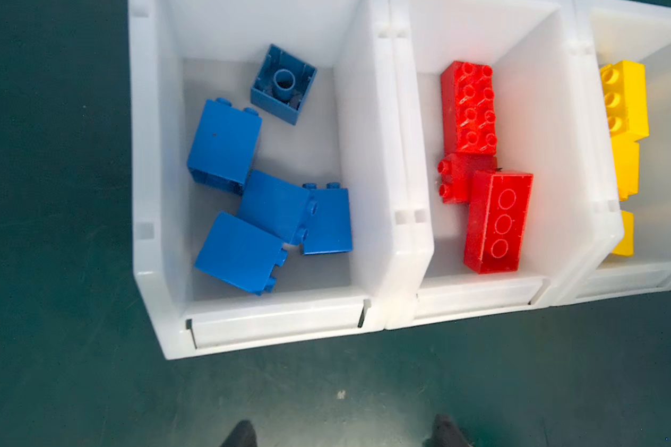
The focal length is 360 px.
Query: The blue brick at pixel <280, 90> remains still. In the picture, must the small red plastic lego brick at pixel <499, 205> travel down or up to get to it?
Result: up
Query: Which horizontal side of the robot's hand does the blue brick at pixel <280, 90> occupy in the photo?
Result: left
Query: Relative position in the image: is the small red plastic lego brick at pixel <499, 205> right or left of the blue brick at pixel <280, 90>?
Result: right
